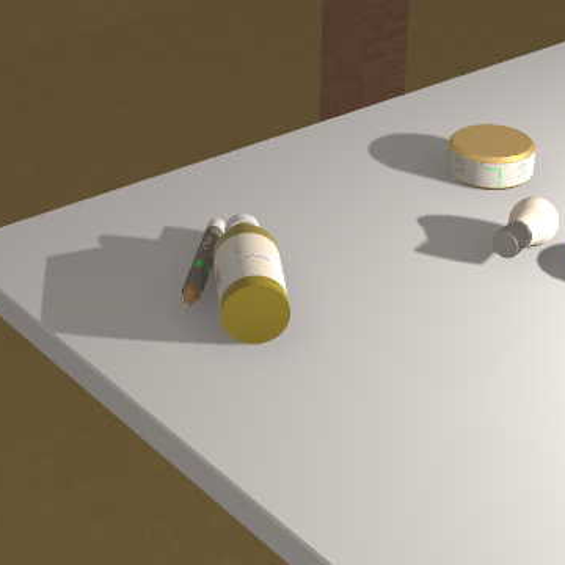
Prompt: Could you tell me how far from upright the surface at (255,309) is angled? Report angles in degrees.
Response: 0

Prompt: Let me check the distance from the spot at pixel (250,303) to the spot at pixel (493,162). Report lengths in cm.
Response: 35

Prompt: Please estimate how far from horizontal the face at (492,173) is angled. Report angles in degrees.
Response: 90

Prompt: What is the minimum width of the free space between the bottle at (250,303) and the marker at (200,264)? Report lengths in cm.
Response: 1

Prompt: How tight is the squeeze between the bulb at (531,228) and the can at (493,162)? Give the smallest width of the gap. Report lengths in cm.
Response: 8

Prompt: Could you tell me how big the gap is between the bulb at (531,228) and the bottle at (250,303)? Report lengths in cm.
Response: 19

